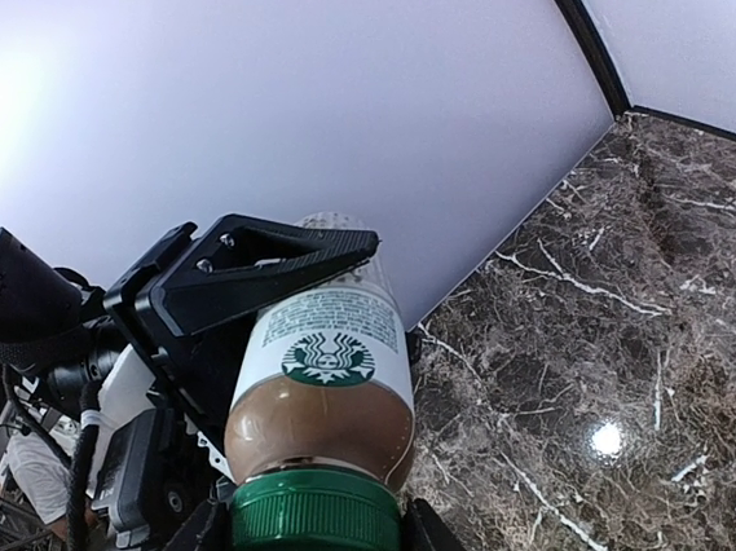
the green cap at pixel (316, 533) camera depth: 7.4 centimetres
